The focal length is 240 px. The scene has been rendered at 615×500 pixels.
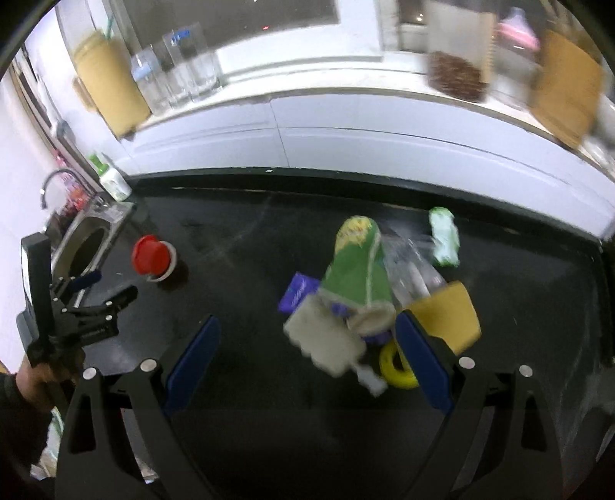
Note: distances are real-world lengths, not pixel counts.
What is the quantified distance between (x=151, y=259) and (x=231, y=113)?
0.253 meters

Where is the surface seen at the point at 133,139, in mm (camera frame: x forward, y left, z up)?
(377, 400, 255)

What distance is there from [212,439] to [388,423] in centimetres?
20.6

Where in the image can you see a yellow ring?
[396, 365]

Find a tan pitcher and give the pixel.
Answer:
(109, 89)

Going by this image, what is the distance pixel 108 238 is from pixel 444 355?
67.3 cm

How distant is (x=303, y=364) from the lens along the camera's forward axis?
0.241 meters

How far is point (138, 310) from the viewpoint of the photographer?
0.313 meters

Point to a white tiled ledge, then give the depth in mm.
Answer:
(346, 127), 268 mm

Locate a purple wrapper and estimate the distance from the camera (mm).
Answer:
[298,292], 284 mm

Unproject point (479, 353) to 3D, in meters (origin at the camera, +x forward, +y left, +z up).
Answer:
(0.203, -0.199, -0.119)

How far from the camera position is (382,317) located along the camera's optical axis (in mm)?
196

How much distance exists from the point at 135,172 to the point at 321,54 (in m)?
0.558

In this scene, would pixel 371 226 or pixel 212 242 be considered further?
pixel 212 242

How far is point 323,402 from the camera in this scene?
0.215 meters

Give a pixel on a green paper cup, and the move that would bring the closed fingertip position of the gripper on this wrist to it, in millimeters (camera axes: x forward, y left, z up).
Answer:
(355, 269), offset (95, -43, 20)

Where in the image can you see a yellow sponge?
[447, 315]

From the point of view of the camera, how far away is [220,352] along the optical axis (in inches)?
10.29

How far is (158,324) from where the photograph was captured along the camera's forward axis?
11.64 inches

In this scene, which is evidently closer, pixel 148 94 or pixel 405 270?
pixel 405 270

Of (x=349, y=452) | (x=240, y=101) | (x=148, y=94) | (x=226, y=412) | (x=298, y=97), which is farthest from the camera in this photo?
(x=148, y=94)

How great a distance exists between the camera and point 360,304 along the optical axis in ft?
0.653

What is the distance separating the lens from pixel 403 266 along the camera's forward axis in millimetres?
241
